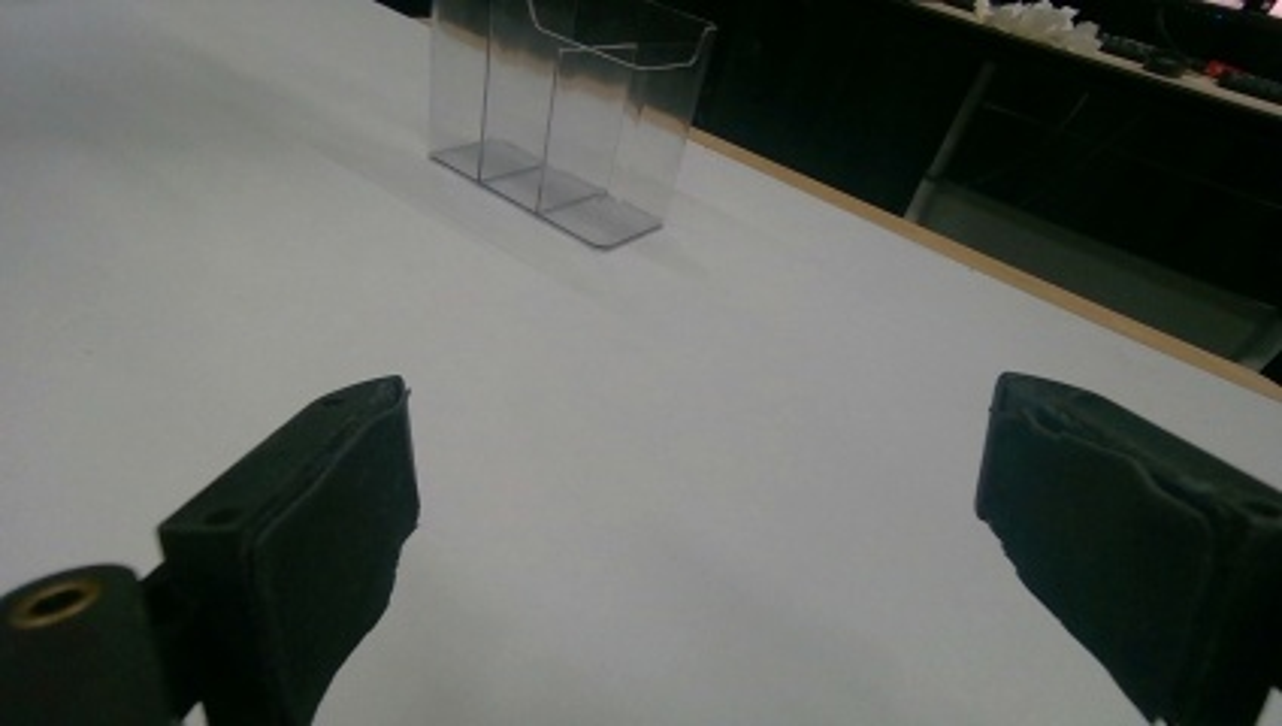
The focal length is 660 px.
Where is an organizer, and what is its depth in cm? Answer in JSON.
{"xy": [566, 77], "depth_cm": 28.6}
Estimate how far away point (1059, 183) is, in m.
1.487
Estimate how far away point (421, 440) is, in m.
0.198
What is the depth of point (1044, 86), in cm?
140.8
